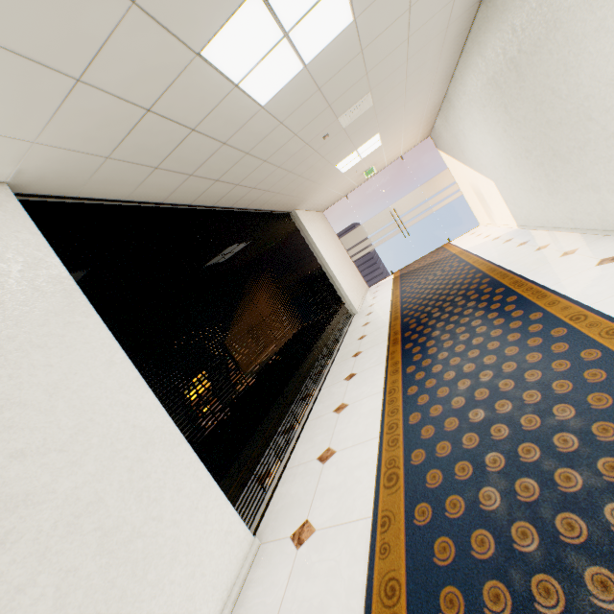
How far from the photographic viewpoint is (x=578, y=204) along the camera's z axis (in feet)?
12.5

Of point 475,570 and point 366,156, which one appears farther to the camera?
point 366,156

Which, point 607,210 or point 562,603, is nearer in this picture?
point 562,603

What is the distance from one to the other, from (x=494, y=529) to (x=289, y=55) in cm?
333

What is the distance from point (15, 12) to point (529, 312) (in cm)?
399

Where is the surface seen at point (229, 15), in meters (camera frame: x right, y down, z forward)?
(-0.46, -1.72, 1.82)

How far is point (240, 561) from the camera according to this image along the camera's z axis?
6.75 feet

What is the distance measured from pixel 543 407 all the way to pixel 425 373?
3.99ft

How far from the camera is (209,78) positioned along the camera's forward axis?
217 centimetres

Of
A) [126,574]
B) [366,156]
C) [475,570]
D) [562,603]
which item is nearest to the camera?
[562,603]

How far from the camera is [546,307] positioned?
2900 mm

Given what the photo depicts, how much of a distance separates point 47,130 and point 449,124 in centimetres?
740

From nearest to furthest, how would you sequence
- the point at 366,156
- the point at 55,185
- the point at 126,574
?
1. the point at 126,574
2. the point at 55,185
3. the point at 366,156

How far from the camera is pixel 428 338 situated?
12.5 feet

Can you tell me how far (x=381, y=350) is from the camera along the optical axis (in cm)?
439

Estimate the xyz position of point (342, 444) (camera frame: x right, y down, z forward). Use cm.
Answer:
(33, 125, 279)

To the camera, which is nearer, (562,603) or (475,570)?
(562,603)

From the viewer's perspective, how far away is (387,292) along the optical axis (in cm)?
803

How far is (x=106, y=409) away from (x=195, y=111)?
2.23 metres

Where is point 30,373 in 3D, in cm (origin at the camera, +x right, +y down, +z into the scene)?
(-145, 35, 161)

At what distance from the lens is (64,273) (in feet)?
6.63

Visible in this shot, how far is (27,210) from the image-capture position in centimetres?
219

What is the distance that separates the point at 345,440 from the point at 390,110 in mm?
5031
